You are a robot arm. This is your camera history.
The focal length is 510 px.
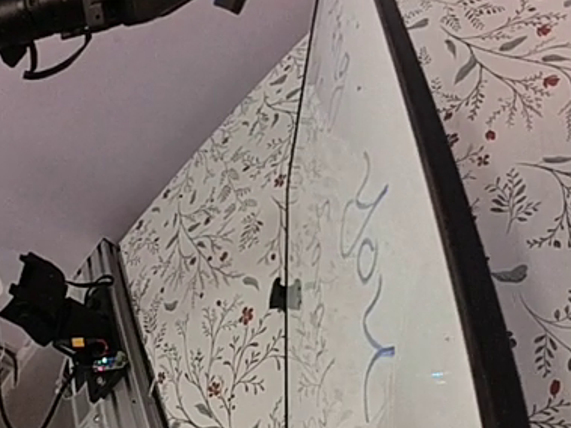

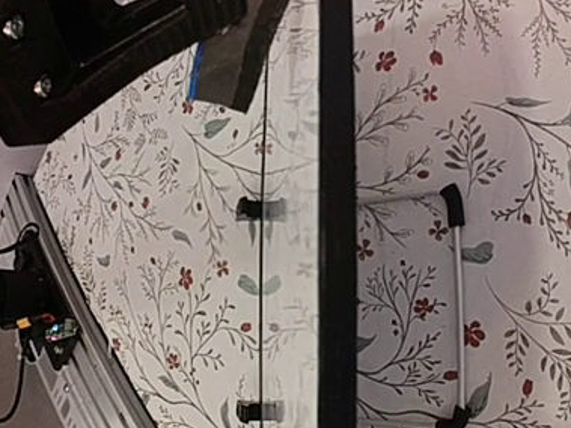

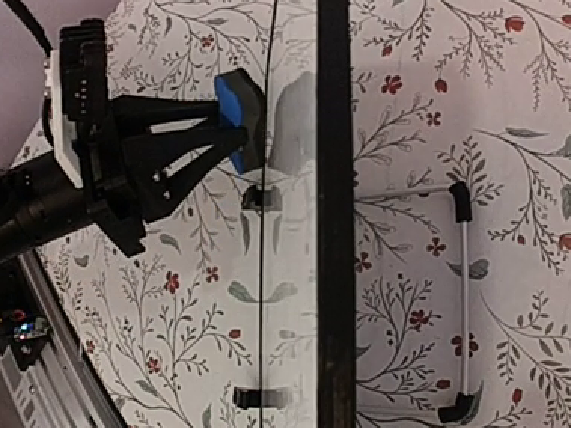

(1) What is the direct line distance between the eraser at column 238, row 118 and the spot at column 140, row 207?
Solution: 8.3 centimeters
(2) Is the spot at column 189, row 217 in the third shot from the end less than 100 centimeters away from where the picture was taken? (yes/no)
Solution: yes
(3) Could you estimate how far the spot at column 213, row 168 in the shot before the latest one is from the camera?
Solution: 44.6 centimeters
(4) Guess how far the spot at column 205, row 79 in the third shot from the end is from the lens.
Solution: 78.1 centimeters
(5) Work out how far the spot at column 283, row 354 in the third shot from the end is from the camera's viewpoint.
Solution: 42.3 centimeters
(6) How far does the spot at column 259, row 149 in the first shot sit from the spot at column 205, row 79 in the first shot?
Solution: 21.2 centimeters
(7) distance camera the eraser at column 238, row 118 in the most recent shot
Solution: 31.6 centimeters
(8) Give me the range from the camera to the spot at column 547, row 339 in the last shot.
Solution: 28.2 centimeters
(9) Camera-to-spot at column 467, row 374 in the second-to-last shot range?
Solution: 28.8 centimeters
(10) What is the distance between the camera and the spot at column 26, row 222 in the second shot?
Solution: 66.8 centimeters
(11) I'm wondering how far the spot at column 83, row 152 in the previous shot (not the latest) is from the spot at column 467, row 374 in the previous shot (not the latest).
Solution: 49.9 centimeters
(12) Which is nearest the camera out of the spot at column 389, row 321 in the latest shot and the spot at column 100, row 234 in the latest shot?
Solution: the spot at column 389, row 321 in the latest shot
